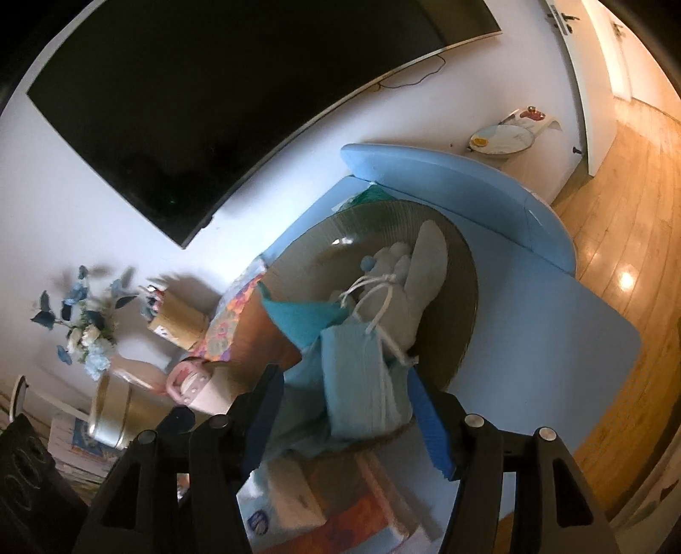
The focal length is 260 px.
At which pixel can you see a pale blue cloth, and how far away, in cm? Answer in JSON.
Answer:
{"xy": [298, 409], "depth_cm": 20.8}

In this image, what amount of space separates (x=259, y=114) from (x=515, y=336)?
0.441m

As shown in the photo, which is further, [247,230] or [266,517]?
[247,230]

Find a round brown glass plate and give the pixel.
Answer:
(464,264)

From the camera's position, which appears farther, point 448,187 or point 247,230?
point 247,230

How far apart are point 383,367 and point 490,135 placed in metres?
0.792

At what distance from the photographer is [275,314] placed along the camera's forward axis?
0.234 m

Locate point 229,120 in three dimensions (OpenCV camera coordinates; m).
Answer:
(-0.173, -0.275, 0.300)

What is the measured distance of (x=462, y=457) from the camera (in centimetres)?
6.1

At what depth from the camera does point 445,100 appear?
50.1 cm

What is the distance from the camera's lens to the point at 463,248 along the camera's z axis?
189mm

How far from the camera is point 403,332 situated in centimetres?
20.5

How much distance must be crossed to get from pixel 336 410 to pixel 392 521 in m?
0.112

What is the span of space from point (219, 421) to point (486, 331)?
0.222 m

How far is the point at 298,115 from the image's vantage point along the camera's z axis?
13.35 inches

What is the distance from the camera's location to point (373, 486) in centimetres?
18.5

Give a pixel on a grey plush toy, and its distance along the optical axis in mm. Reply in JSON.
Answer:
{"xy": [430, 256], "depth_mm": 215}

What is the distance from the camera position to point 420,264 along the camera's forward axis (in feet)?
0.710

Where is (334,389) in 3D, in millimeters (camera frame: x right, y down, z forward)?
(-7, 68, 197)

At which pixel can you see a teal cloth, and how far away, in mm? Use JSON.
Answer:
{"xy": [307, 320], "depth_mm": 228}

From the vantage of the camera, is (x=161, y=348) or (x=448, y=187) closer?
(x=448, y=187)
